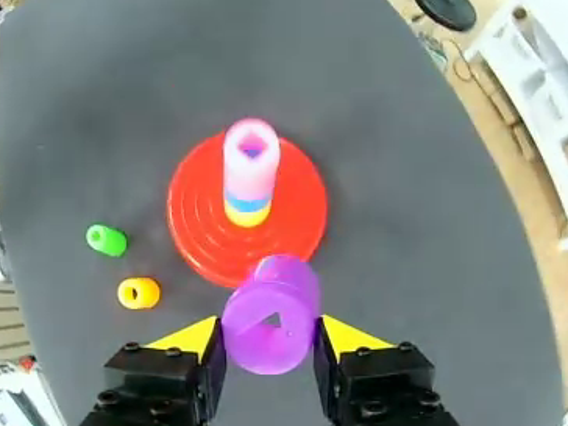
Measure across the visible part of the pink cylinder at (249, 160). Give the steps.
True span ≈ 3.5 cm
Edges: (223, 160), (278, 160)
Span in pixels = 278 - 223 = 55 px
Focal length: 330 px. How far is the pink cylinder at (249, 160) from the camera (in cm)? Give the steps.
Distance from the camera = focal length × true span / span in pixels = 330 × 3.5 / 55 = 21.0 cm
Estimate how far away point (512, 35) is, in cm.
112.2
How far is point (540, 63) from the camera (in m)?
1.040
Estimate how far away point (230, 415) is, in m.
0.302
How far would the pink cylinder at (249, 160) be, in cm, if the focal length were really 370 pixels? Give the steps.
Distance from the camera = focal length × true span / span in pixels = 370 × 3.5 / 55 = 23.5 cm
